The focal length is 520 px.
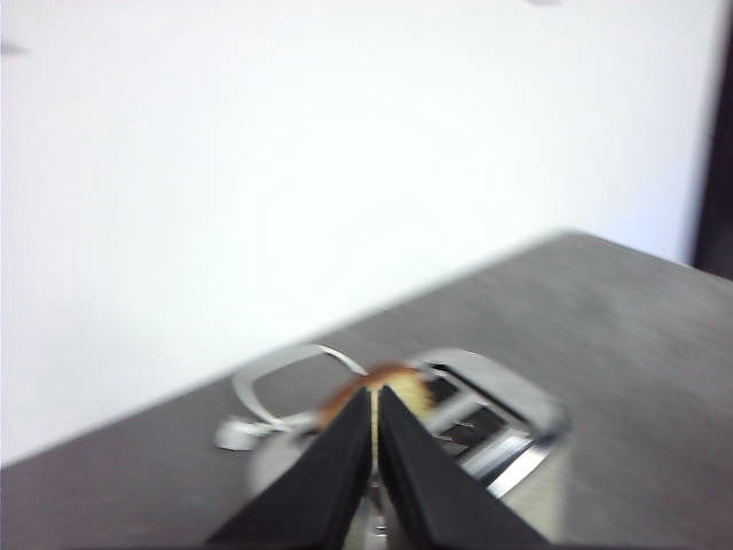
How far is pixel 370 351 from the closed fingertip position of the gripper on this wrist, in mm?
730

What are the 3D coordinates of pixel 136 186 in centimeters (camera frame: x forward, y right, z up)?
(65.4, -29.8, 11.2)

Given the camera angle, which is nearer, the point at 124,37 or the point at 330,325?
the point at 124,37

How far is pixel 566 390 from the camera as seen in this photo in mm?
739

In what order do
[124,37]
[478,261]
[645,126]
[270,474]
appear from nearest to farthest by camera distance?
[270,474] < [124,37] < [478,261] < [645,126]

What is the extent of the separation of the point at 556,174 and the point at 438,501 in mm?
1168

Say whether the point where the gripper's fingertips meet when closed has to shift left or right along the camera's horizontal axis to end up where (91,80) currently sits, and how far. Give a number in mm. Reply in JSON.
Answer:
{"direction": "left", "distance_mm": 320}

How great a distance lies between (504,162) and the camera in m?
1.033

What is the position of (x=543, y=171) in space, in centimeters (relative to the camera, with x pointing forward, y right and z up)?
(111.4, 35.9, 22.3)

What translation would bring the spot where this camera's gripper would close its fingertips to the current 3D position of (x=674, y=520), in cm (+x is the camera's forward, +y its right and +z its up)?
(42.3, 31.2, -22.7)

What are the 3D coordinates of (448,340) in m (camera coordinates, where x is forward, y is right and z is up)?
(0.859, 0.121, -0.108)

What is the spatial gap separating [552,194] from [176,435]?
899 mm

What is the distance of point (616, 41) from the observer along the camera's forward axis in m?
1.107

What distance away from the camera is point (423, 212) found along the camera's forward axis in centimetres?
95.3

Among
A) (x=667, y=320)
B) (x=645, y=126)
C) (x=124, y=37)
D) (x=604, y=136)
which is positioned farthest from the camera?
(x=645, y=126)

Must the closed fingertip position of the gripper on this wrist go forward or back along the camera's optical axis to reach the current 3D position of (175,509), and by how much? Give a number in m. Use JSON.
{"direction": "forward", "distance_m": 0.473}

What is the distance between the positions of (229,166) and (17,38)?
0.868 feet

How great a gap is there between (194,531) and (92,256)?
35.0 centimetres

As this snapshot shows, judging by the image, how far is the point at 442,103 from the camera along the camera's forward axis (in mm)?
892

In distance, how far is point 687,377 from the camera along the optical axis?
29.40 inches

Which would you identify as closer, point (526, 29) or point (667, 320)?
point (667, 320)

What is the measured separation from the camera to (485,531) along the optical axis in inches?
2.68

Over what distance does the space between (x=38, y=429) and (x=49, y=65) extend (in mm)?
454

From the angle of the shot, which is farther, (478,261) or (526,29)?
(478,261)

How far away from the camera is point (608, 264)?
1.070 m

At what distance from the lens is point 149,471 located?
649 mm

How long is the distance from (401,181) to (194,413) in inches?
19.45
